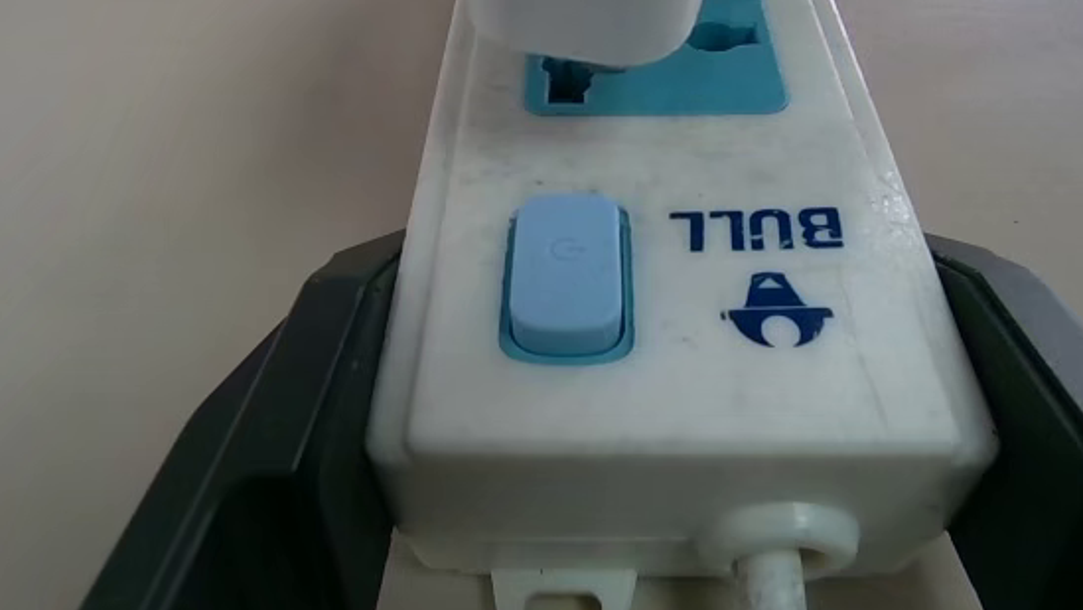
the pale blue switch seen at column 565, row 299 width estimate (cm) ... 1.2
